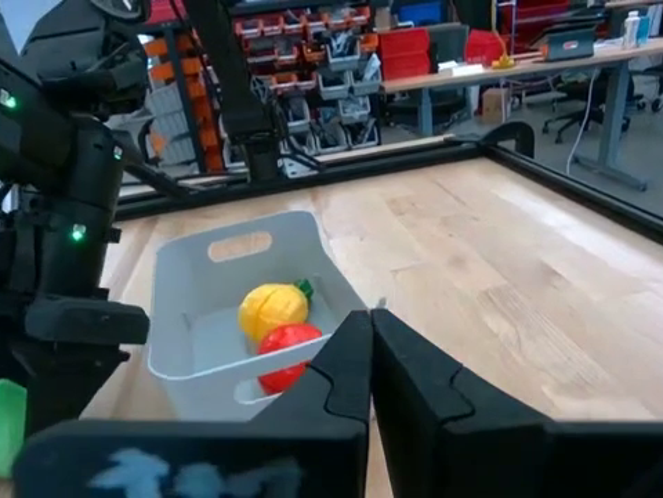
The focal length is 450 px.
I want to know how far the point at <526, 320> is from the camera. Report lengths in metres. around 0.354 m
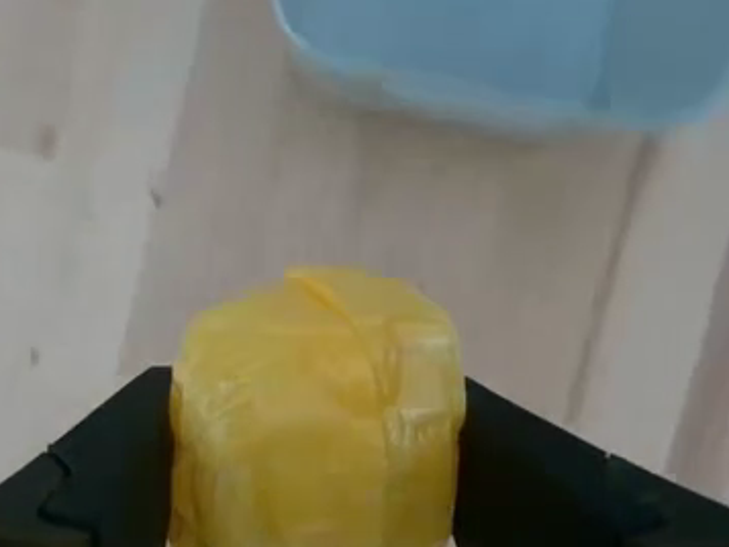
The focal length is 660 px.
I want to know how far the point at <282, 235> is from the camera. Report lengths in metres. around 0.270 m
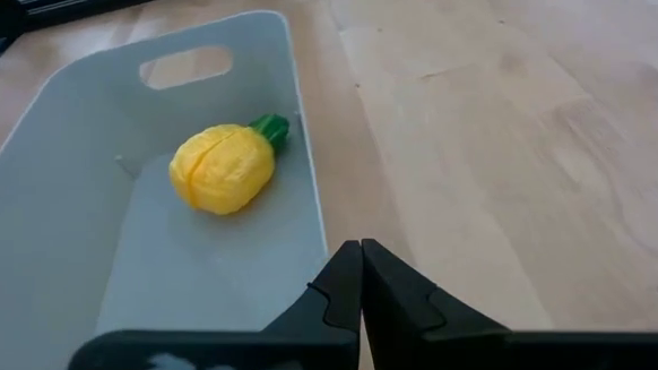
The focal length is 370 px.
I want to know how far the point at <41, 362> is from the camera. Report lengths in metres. around 0.154 m
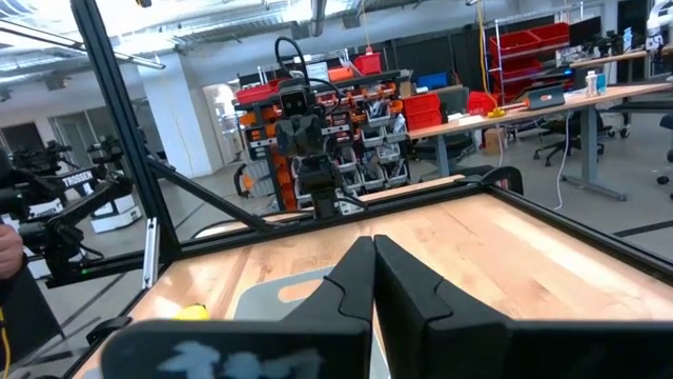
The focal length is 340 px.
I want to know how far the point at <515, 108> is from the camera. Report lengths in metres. around 2.288 m
